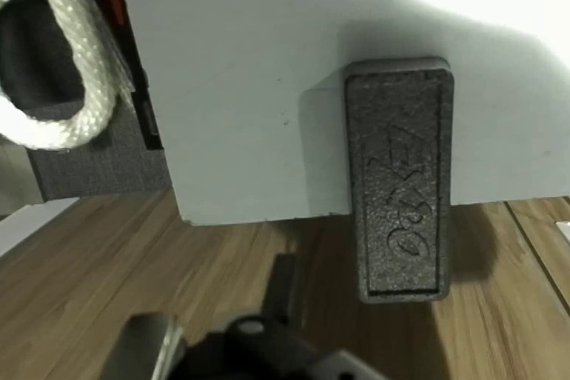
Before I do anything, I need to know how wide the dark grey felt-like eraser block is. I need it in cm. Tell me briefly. roughly 4.7 cm
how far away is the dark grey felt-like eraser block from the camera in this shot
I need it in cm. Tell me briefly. Estimated at 24.5 cm.
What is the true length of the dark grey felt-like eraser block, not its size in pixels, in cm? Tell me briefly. It comes to about 12.1 cm.
